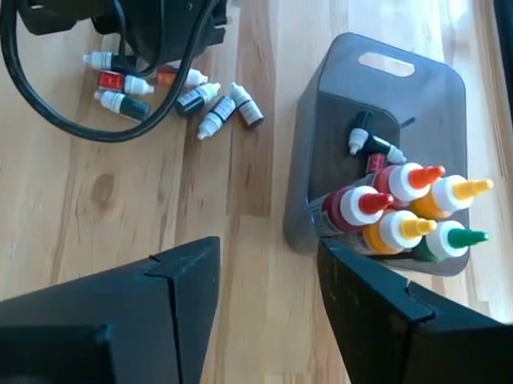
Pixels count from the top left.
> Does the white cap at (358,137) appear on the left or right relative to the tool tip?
right
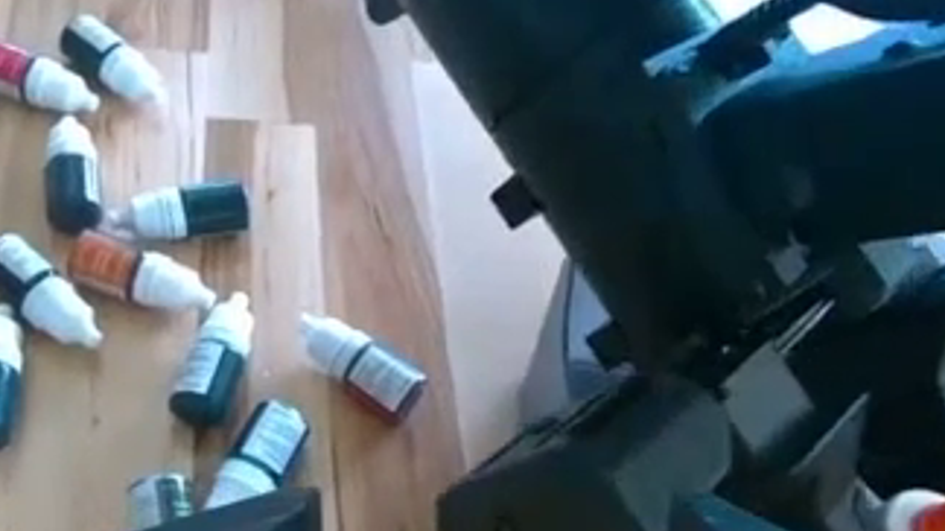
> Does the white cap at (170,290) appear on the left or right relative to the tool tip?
left
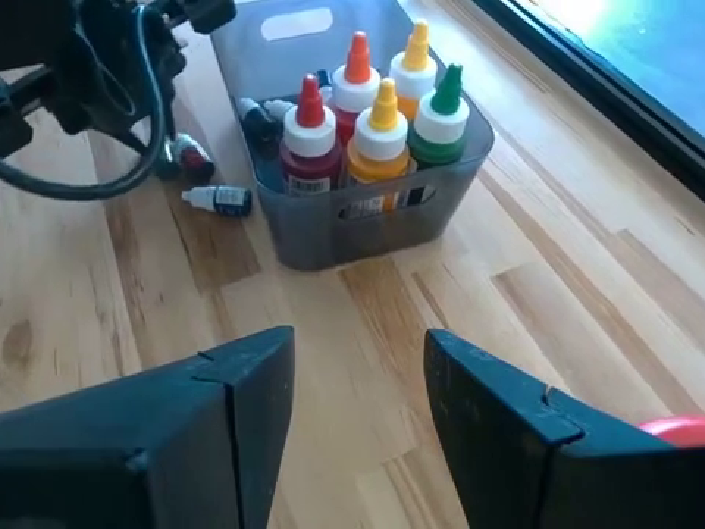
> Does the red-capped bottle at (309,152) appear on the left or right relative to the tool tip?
left
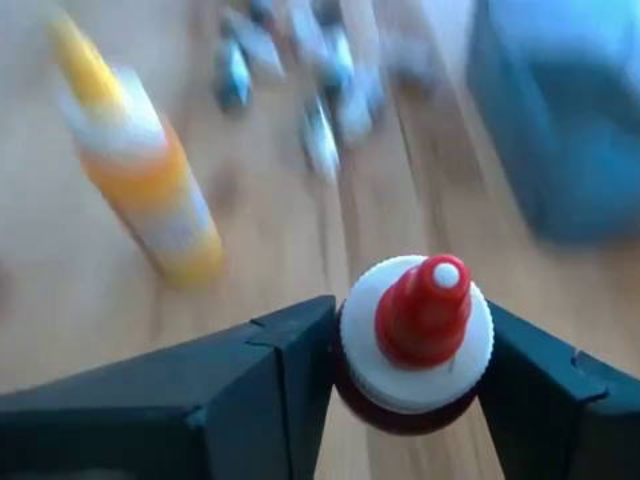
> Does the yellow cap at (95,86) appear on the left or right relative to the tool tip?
left
